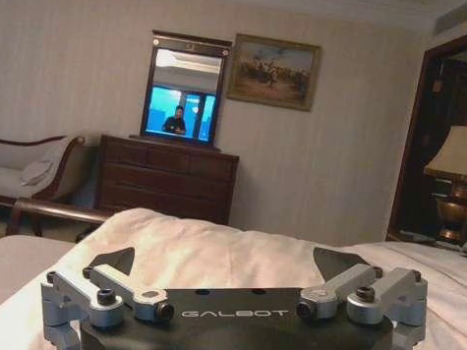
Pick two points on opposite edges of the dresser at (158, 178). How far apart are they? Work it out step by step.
Physical size ≈ 109.9 cm
Endpoints: (99, 171), (232, 187)
Size in pixels = √((232 - 99)² + (187 - 171)²) = 134 px
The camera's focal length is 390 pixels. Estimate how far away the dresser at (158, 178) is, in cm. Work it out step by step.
Depth = focal length × physical size / size in pixels = 390 × 109.9 / 134 = 319.9 cm
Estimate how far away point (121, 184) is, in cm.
318.4
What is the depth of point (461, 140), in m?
2.32
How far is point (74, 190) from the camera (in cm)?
328.0
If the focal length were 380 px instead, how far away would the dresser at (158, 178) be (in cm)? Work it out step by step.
Depth = focal length × physical size / size in pixels = 380 × 109.9 / 134 = 311.7 cm
